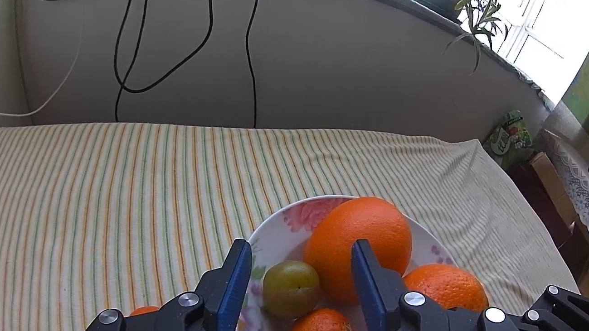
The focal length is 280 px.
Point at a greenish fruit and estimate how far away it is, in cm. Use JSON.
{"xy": [290, 286], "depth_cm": 13.6}
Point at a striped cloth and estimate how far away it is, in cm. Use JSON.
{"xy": [104, 199], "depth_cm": 17.8}
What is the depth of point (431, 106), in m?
0.583
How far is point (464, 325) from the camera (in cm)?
6.5
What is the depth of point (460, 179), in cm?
36.0
